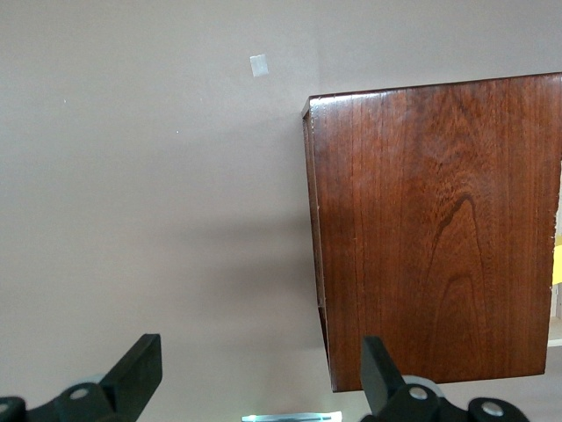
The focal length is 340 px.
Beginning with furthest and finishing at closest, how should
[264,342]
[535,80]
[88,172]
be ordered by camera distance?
[264,342] → [88,172] → [535,80]

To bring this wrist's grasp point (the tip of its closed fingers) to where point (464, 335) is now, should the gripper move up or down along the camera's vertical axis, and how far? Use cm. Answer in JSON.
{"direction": "down", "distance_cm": 7.7}

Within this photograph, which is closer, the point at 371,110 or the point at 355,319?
the point at 371,110

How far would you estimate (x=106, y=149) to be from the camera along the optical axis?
1.801 feet

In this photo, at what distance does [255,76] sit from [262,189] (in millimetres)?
177

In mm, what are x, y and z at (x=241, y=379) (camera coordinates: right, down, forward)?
(-79, 311, 641)

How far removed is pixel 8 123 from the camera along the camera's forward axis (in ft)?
1.774

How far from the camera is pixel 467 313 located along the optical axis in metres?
0.384

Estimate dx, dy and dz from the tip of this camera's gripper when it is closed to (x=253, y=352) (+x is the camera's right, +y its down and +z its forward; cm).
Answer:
(-4.6, 19.3, 46.4)

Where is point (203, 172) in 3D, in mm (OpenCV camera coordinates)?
(-131, -69, 556)

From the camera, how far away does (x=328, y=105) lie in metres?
0.337

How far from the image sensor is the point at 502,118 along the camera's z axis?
1.107 feet

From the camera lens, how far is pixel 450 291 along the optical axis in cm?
37.8

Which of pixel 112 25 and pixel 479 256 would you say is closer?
pixel 479 256

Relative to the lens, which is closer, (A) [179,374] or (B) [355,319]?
(B) [355,319]

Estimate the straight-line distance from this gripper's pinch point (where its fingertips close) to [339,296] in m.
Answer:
0.228

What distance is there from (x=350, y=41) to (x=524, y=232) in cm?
35.4

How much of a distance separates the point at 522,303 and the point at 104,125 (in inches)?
24.78

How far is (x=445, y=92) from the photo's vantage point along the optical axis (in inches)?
13.09

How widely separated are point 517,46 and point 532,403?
0.639 m

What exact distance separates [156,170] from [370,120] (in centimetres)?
36.7

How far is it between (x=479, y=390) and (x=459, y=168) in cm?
51.3

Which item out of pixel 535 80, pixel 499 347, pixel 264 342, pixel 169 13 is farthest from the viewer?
pixel 264 342

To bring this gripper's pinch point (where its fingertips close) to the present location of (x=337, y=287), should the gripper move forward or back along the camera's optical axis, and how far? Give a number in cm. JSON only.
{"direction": "forward", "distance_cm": 21.2}

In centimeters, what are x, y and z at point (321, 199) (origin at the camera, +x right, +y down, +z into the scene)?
(4.0, -1.6, 35.5)

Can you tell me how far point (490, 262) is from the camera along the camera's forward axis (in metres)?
0.371

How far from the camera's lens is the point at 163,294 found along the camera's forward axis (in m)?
0.605
